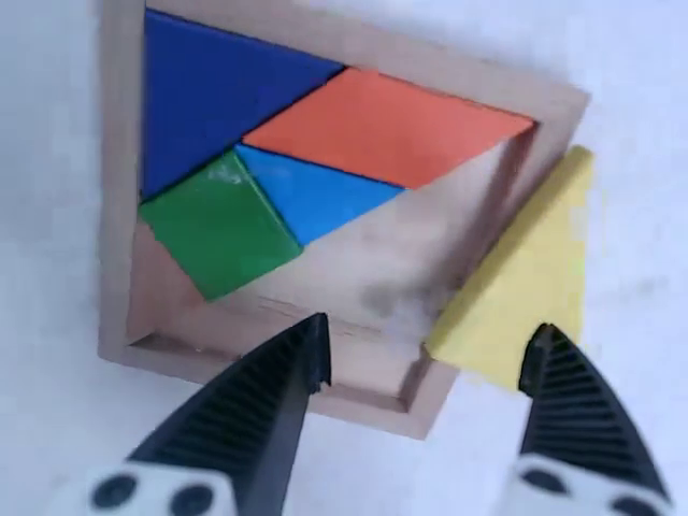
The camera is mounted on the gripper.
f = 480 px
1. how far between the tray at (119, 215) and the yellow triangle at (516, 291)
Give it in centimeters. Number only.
13.2
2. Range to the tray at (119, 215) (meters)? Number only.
0.157
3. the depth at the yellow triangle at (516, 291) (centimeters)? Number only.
16.0
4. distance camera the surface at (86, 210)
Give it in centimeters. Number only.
16.2
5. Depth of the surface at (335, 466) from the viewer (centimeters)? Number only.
20.3
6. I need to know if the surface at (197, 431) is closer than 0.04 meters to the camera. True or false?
False
